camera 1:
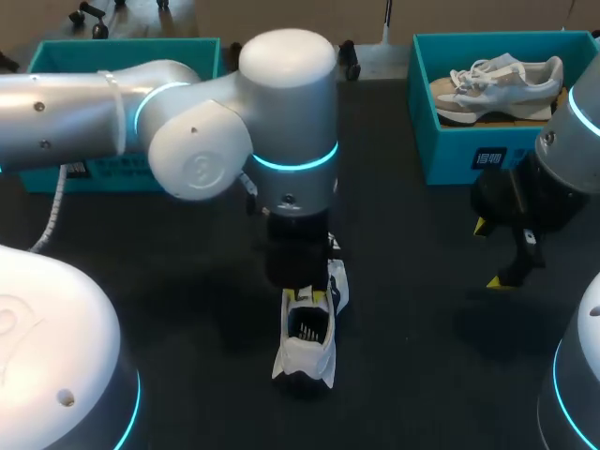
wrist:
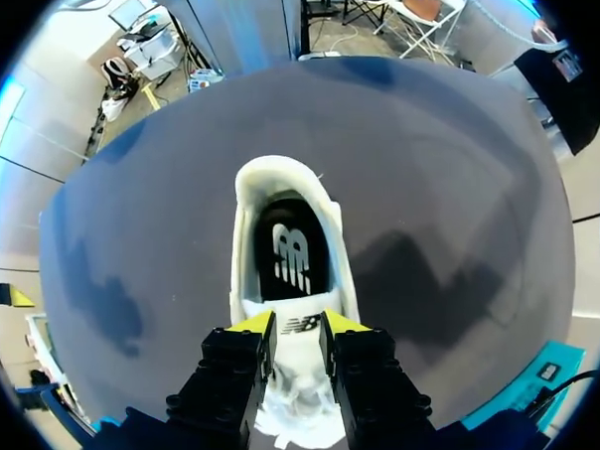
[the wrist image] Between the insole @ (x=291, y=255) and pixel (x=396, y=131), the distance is 8 in.
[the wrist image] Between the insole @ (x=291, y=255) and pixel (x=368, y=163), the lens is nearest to the insole @ (x=291, y=255).
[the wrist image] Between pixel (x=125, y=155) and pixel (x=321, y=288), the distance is 15 in.
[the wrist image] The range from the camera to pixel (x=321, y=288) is 7 in.
